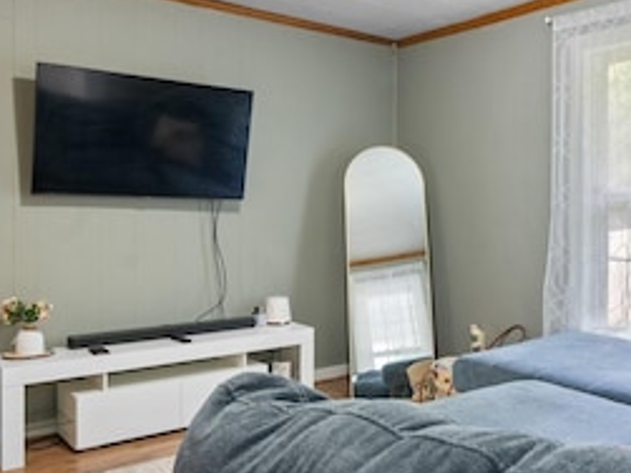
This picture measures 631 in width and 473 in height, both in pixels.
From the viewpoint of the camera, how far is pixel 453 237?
4794 millimetres

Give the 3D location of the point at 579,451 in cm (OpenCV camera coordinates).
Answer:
(24, 20, 62)

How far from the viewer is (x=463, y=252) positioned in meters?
4.71

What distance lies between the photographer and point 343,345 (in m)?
5.08

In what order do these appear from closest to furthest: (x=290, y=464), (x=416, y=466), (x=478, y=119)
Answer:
1. (x=416, y=466)
2. (x=290, y=464)
3. (x=478, y=119)

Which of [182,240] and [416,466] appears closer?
[416,466]

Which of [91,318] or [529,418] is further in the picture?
[91,318]

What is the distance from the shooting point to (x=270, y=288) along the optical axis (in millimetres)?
4745

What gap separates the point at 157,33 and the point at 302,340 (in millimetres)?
2007

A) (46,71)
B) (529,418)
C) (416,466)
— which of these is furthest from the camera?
(46,71)

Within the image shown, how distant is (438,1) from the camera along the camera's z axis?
419 cm

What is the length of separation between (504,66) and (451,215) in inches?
42.1

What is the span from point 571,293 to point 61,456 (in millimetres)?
2789

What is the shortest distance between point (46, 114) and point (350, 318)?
2199 mm

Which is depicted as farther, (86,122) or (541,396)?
(86,122)

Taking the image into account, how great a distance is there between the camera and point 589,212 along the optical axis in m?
3.78

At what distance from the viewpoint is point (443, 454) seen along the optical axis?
0.71 meters

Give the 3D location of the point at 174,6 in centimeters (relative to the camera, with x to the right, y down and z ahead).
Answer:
(-80, -137, 433)

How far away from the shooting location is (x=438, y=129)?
487cm

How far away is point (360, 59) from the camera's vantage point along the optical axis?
5.08 m

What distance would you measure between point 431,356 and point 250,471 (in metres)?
3.91

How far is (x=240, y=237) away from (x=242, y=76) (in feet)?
3.37

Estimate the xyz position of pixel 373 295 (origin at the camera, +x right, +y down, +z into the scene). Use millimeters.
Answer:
(424, 398, 4790)
